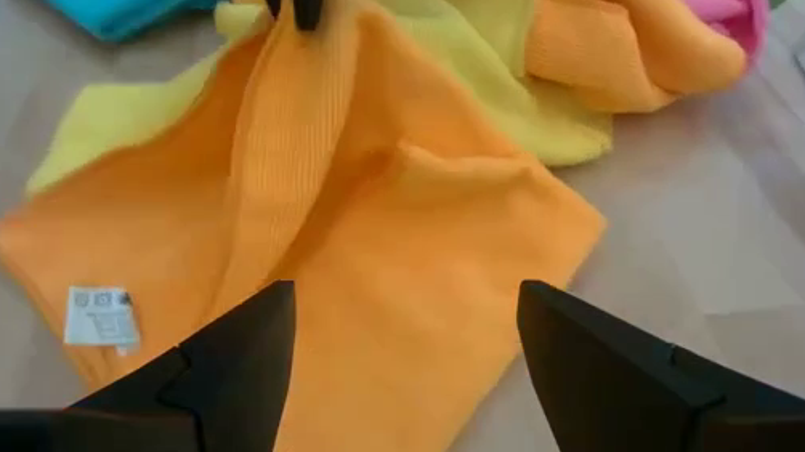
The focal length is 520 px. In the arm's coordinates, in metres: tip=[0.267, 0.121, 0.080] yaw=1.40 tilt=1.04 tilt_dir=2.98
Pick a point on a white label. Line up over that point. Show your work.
White label: at (100, 318)
Where the gripper would land: (401, 429)
Gap right in the picture ≈ -0.114 m
Gap up in the picture ≈ 0.037 m
Picture right, in the arm's axes = (cos(yaw), sin(yaw)) = (cos(1.40), sin(1.40)) = (0.170, 0.985)
Picture up, in the arm's axes = (-sin(yaw), cos(yaw)) = (-0.985, 0.170)
Move = gap right · picture right + gap up · picture up = -0.114 · (0.170, 0.985) + 0.037 · (-0.985, 0.170) = (-0.056, -0.106) m
Target = tip + move = (0.267, 0.121) + (-0.056, -0.106) = (0.211, 0.015) m
Length of the move = √((-0.056)² + (-0.106)²) = 0.120 m
Already lined up (within 0.02 m)? 0.120 ≥ 0.02, so no
